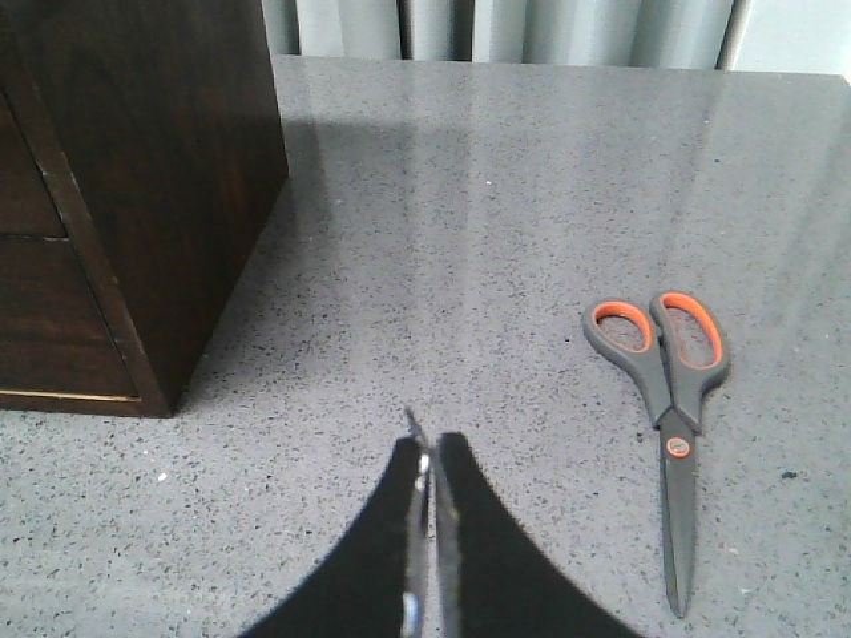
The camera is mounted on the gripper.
[request] If the gripper is at the image centre, which way, left or right, must it move in the image to reach the scissors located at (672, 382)?
[reply] Right
[request] Does the scissors appear somewhere other than left of the photo's centre?
[reply] Yes
